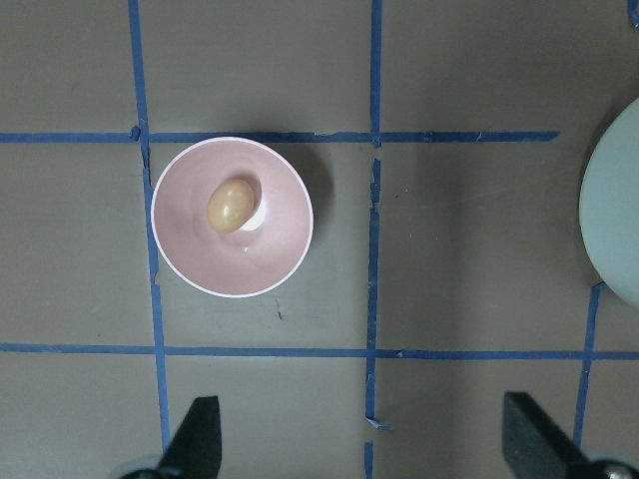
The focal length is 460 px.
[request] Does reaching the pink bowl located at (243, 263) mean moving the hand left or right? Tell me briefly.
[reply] Left, I think.
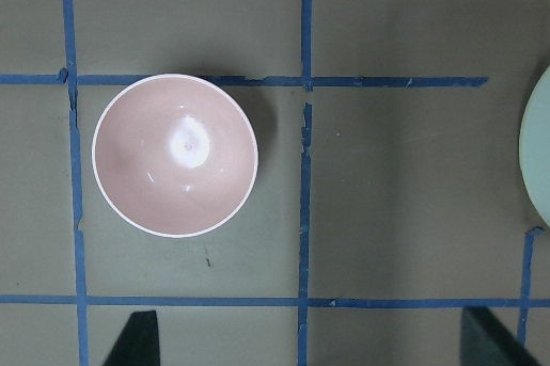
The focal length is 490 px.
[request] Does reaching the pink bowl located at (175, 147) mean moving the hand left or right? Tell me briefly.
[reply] Left, I think.
